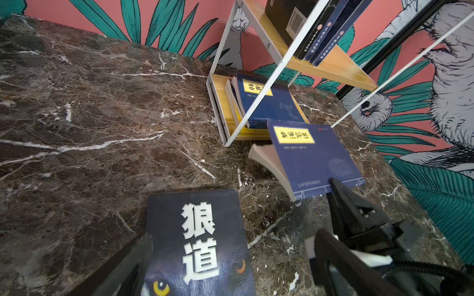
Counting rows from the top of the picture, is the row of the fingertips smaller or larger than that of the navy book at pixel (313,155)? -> Larger.
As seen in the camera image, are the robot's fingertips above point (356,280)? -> Yes.
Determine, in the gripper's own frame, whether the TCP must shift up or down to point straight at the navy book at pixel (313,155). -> Down.
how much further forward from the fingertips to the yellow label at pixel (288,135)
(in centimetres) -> 20.7 cm.
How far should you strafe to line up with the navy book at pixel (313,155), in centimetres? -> Right by 14.6 cm.
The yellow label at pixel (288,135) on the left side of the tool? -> No.
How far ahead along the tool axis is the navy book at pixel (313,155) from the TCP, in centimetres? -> 18.7 cm.
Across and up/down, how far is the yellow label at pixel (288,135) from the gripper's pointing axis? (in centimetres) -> Right by 10.4 cm; down by 3.3 cm.
